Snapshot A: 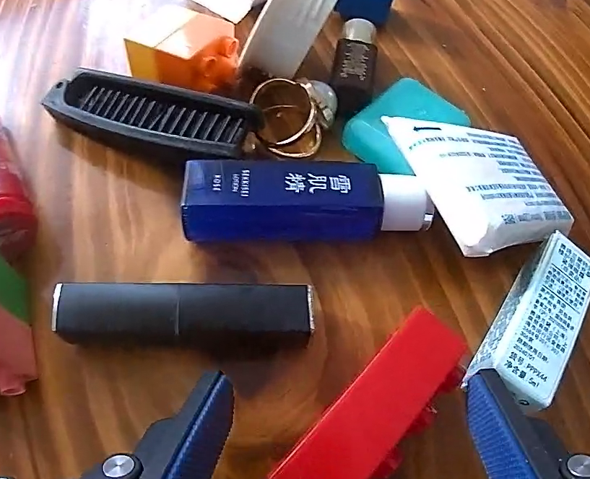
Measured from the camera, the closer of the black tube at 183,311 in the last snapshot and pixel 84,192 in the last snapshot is the black tube at 183,311 in the last snapshot.
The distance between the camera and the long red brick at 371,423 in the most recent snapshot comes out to 10.4 centimetres.
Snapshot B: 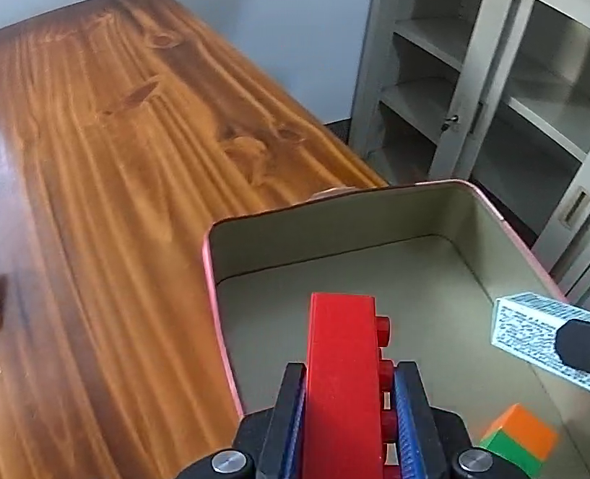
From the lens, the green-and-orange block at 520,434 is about 18.7 centimetres away.
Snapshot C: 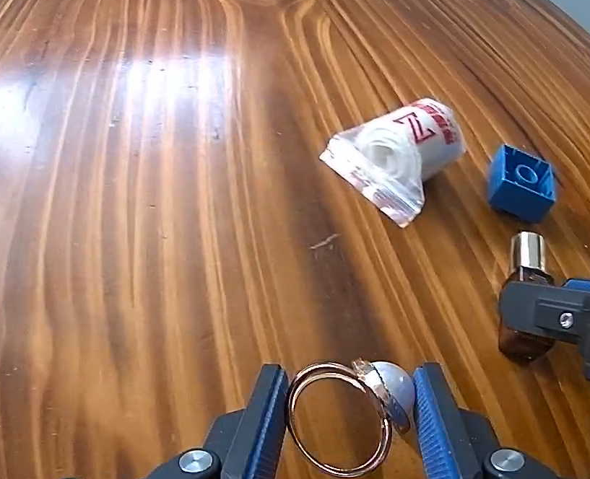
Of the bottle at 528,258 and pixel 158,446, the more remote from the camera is the bottle at 528,258.
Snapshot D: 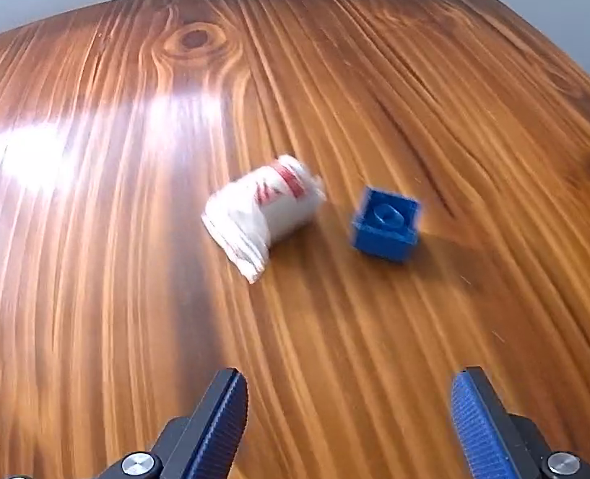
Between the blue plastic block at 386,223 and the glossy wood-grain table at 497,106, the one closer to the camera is the blue plastic block.
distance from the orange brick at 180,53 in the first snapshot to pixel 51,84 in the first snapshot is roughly 8.8 centimetres
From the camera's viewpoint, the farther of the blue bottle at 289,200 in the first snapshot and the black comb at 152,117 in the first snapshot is the black comb.
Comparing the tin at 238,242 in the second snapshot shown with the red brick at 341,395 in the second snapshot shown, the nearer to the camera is the red brick.
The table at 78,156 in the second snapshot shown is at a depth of 36.3 centimetres.
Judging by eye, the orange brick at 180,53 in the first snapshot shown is 16.7 centimetres from the camera.
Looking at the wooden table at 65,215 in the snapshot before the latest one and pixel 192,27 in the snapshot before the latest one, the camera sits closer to the wooden table at 65,215 in the snapshot before the latest one.
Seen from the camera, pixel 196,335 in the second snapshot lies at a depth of 25.7 centimetres.
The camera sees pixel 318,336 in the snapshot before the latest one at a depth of 16.8 centimetres.
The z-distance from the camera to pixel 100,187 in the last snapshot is 28.5 centimetres.
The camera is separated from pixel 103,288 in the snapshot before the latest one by 17.0 centimetres.
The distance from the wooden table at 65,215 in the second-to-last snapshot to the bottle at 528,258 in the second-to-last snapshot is 21.4 centimetres.
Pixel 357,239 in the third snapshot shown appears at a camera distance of 19.8 centimetres.
